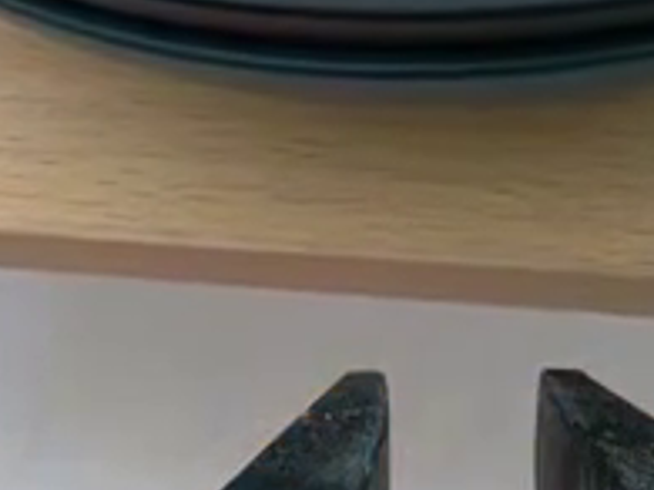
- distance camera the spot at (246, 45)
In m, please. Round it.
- Estimated at 0.10m.
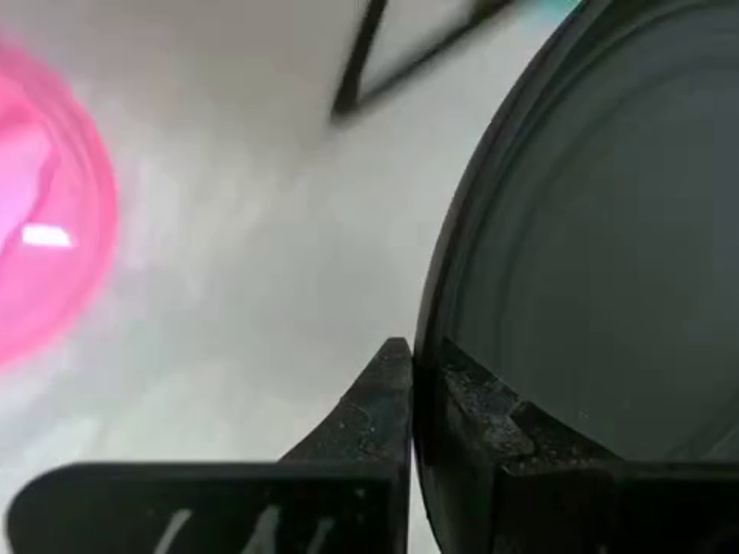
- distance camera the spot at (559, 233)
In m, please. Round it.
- Estimated at 0.11m.
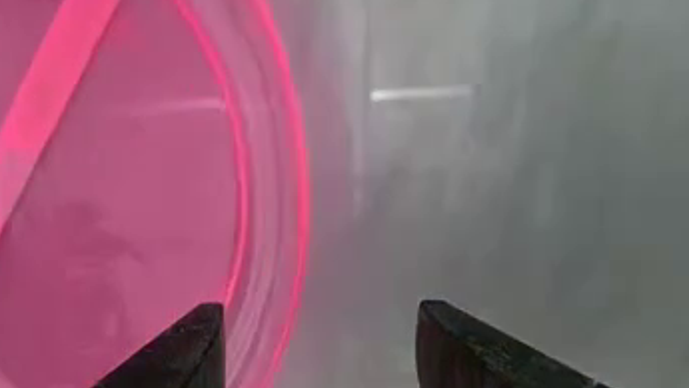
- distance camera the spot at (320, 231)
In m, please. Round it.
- Estimated at 0.14m.
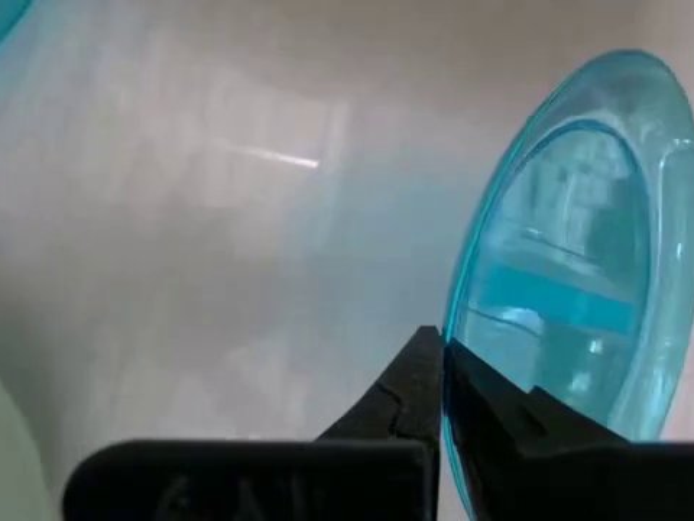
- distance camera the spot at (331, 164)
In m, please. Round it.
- Estimated at 0.20m.
